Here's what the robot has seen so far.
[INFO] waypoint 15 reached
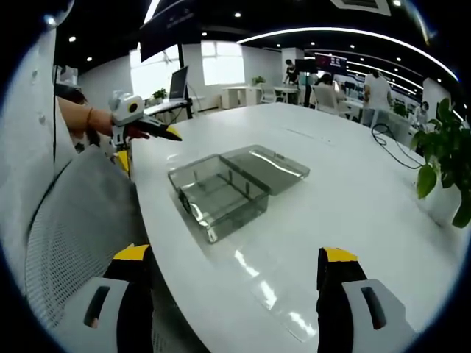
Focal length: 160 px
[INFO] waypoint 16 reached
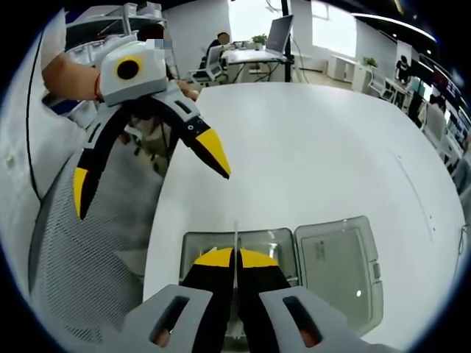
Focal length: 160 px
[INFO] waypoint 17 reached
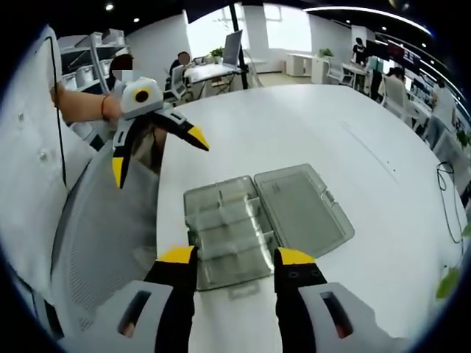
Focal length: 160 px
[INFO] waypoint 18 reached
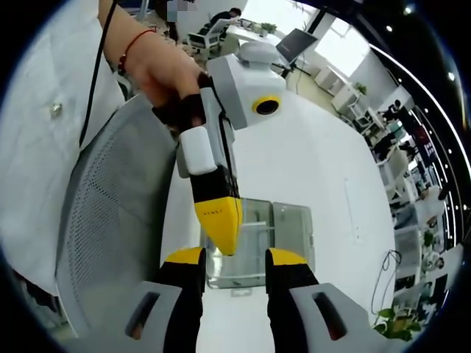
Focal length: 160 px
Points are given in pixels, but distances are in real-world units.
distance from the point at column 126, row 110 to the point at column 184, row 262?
about 22.4 cm
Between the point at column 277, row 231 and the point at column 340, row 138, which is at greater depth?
the point at column 340, row 138
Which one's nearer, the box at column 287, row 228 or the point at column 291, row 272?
the point at column 291, row 272
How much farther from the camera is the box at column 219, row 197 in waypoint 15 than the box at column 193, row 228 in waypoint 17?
6.6 cm
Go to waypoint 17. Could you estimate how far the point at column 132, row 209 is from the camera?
about 25.9 cm
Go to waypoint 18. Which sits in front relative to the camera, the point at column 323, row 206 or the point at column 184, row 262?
the point at column 184, row 262
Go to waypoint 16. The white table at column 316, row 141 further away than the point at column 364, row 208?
yes
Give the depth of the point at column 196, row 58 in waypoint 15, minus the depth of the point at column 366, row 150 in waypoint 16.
349.7 cm
